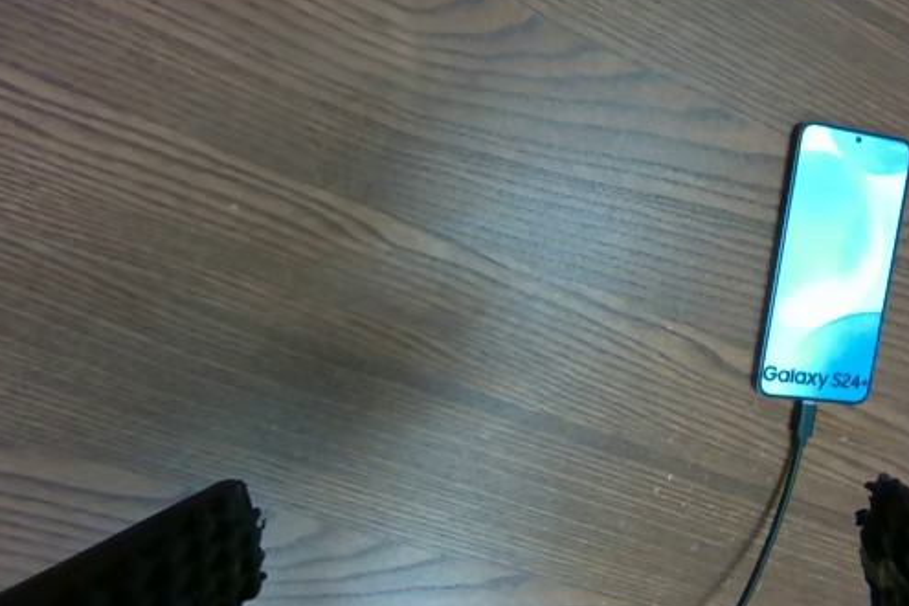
hand lateral shift for the phone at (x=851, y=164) = Right: 17 cm
fingers to the phone forward along the gripper's pointing direction = 27 cm
